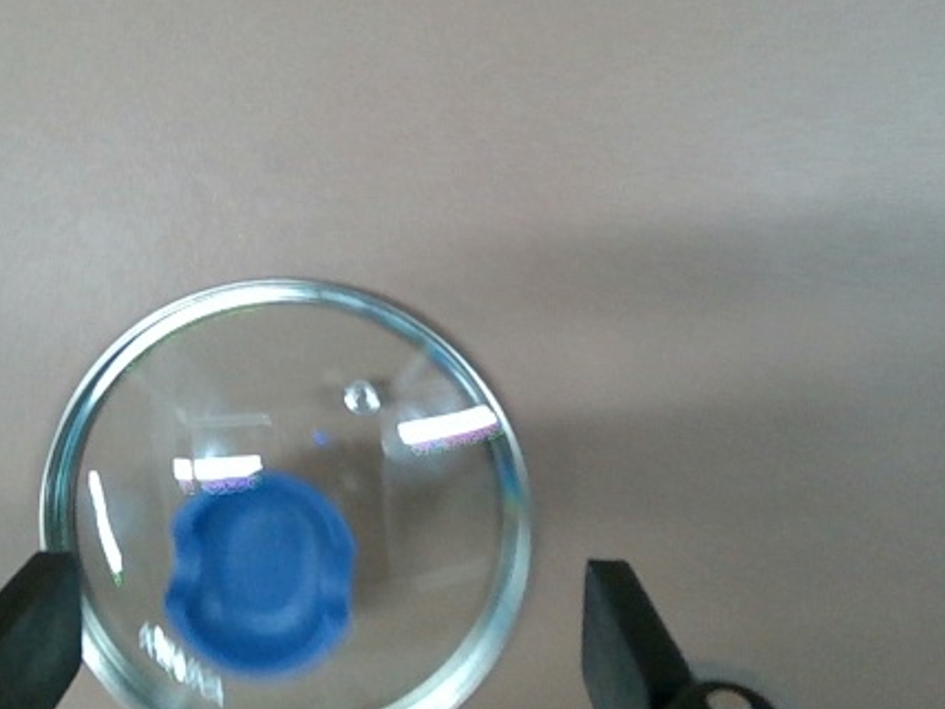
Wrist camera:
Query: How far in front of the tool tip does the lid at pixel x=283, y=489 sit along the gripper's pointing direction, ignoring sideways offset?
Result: Something like 3 in.
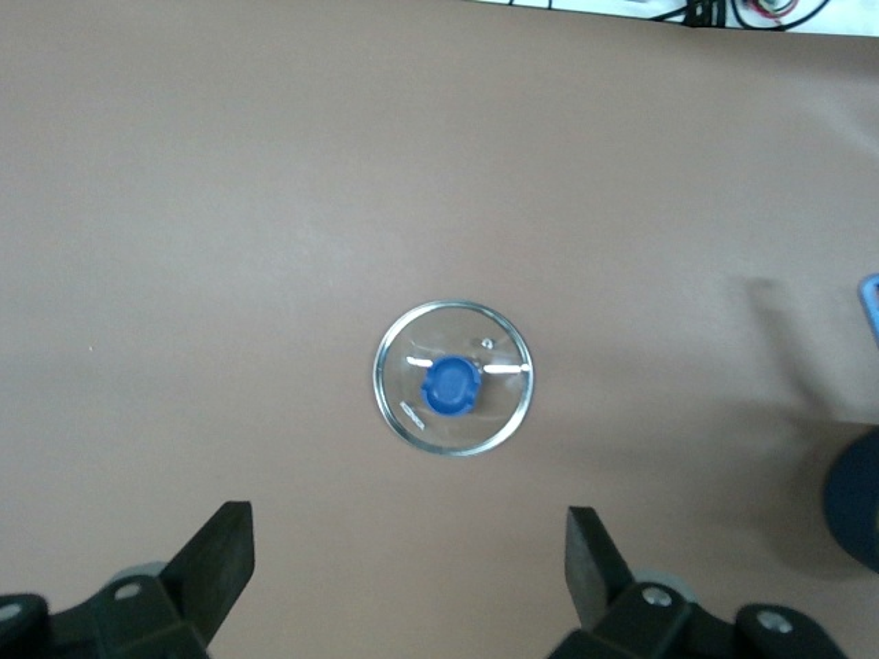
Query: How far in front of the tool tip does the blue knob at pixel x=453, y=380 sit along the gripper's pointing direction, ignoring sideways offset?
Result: Something like 14 in.
